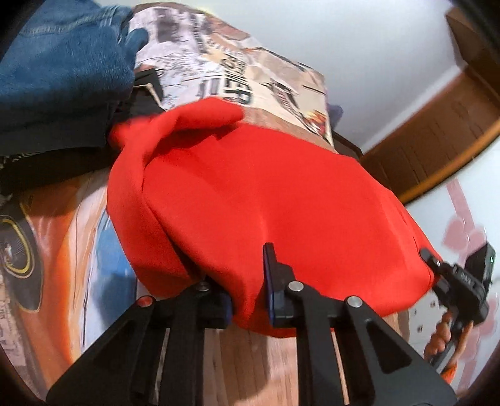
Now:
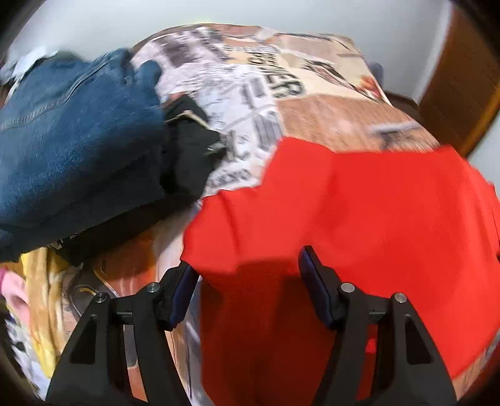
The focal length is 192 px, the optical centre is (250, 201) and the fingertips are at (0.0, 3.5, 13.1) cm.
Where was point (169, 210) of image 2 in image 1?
[99, 166]
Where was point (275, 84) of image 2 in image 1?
[230, 88]
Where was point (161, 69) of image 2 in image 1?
[148, 39]
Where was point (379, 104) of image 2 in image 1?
[317, 137]
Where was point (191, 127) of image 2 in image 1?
[146, 99]
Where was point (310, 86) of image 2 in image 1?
[259, 101]
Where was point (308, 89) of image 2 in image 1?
[256, 102]
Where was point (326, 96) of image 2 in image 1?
[268, 113]
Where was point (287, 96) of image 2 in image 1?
[234, 102]
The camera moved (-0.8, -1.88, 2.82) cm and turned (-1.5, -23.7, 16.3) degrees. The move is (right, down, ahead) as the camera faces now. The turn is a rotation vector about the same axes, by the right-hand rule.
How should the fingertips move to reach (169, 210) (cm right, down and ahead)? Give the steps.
In image 1: (99, 166)
Lens distortion: too large to triangulate
Depth: about 17.5 cm
Right of the camera: about -7.9 cm
Down from the camera: about 0.9 cm
Offset = (right, down, depth) - fingertips = (-7.9, 0.9, 17.5) - (0.0, 3.5, 13.1) = (-7.9, -2.6, 4.4) cm
Between the fingers? no
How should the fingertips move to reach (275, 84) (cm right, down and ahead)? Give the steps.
In image 1: (230, 88)
Lens distortion: too large to triangulate
Depth: about 21.4 cm
Right of the camera: about 3.2 cm
Down from the camera: about -15.3 cm
Offset = (right, down, depth) - fingertips = (3.2, -15.3, 21.4) - (0.0, 3.5, 13.1) = (3.2, -18.8, 8.3) cm
Between the fingers? no
